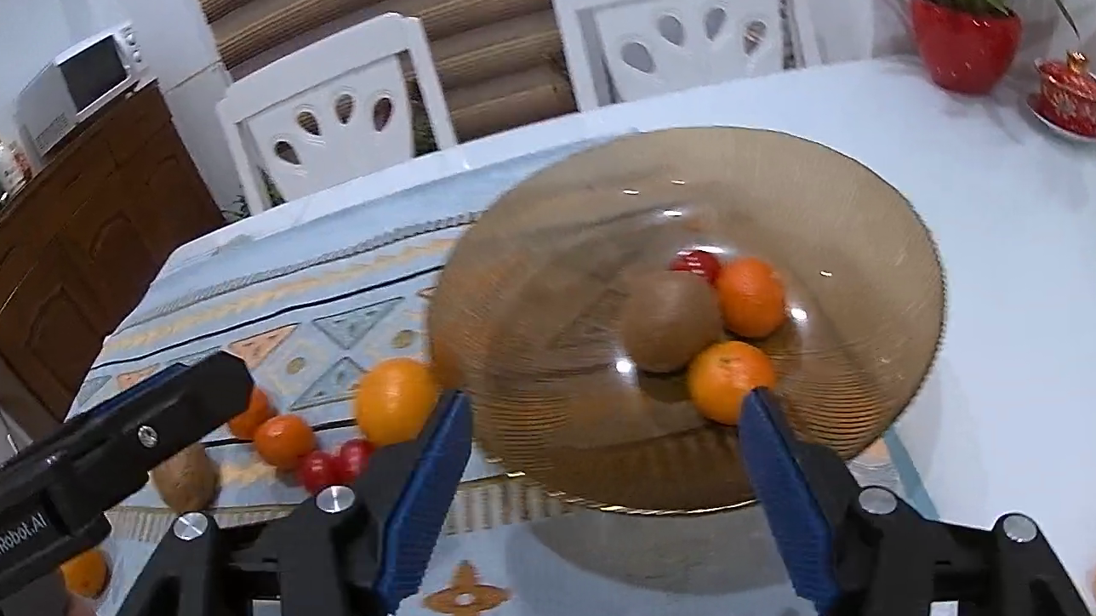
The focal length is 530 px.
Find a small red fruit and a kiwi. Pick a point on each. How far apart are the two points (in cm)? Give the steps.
Small red fruit: at (318, 472), depth ≈ 25.9 cm
Kiwi: at (668, 318), depth ≈ 27.0 cm
Offset across the image ≈ 22.1 cm
Depth offset = 27.0 - 25.9 = 1.1 cm
Total distance = √(offset across the image² + depth offset²) = √(22.1² + 1.1²) = 22.1 cm
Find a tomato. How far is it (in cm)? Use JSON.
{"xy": [706, 272], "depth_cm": 30.3}
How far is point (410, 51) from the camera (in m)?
0.695
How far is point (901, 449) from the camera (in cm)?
23.8
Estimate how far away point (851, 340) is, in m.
0.267
